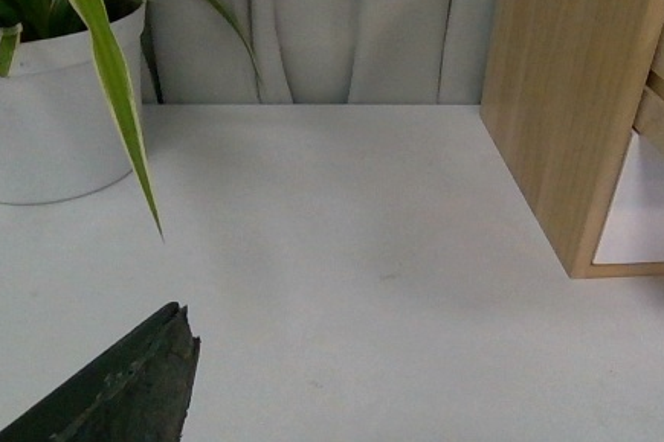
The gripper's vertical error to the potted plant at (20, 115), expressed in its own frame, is 85 mm down.
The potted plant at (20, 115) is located 411 mm from the end effector's fingertips.
